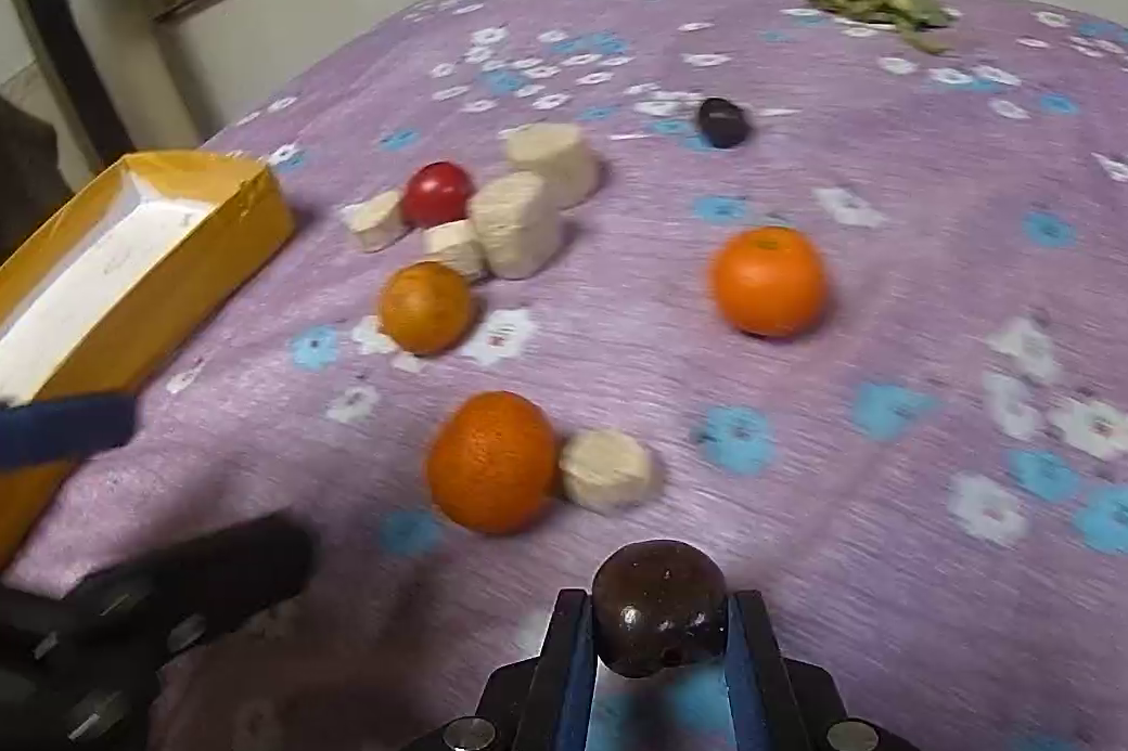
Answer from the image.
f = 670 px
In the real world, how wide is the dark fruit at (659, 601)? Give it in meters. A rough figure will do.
0.02 m

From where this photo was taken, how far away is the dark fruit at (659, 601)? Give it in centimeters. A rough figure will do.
11 cm

